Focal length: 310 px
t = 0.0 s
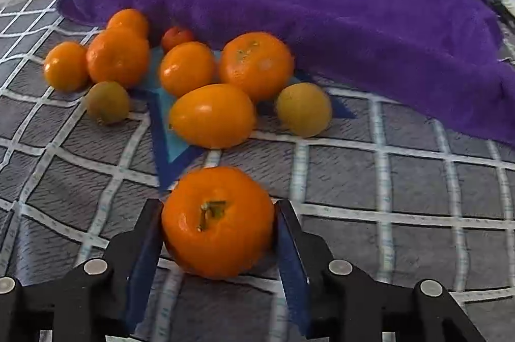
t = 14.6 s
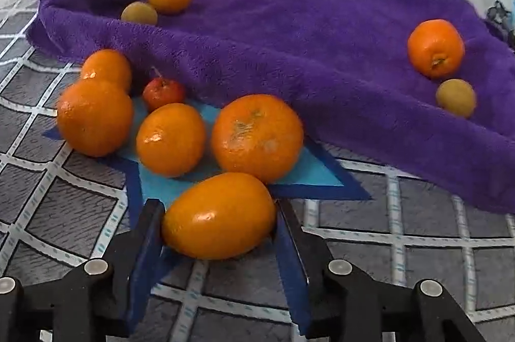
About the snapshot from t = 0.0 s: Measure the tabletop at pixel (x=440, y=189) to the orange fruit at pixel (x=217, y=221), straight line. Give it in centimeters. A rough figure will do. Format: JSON {"result_cm": 12}
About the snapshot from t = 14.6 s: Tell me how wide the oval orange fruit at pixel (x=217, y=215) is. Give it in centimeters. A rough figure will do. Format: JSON {"result_cm": 4}
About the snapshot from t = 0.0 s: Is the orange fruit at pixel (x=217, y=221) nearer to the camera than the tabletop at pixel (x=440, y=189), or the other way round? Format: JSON {"result": "orange fruit"}
